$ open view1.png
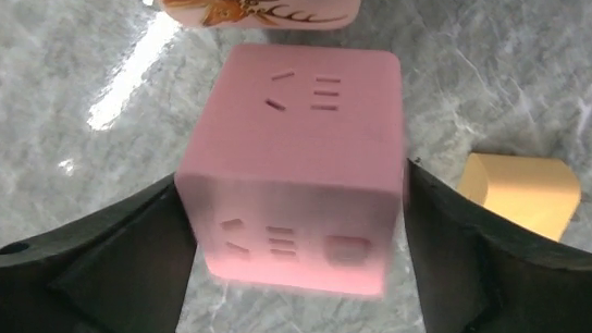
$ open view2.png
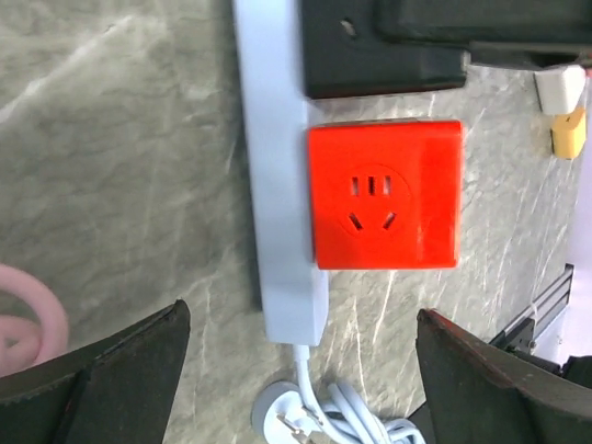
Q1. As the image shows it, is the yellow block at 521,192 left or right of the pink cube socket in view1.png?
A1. right

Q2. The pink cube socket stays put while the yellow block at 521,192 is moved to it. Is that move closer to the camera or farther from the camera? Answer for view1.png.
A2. closer

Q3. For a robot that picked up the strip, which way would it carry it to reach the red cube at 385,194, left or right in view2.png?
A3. right

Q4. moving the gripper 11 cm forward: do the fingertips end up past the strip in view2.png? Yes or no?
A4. Yes

